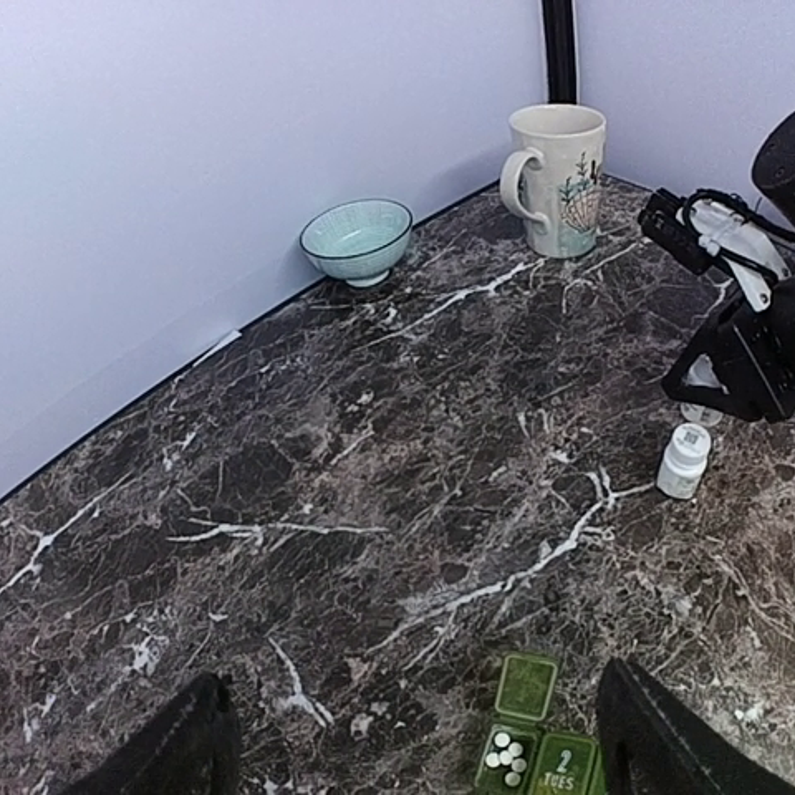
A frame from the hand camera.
If every pixel's y is replaced by the image height minus y, which side of the lid seen at [529, 674] does the marble seen at [393, 492] land on, left or right?
left
Which would a lidar pulse from the camera bounce back from sooner: the lid seen at [529, 674] or the marble seen at [393, 492]?
the lid
If the image were rotated 180 degrees, which side would the lid seen at [529, 674] be on, left or right?
left
Rotate this image 180 degrees: would the marble seen at [393, 492] then appear higher than the lid seen at [529, 674]?
no
If the only one of the lid seen at [529, 674] and the marble seen at [393, 492] left unmoved is the one nearest the lens, is the lid seen at [529, 674] left unmoved?
yes
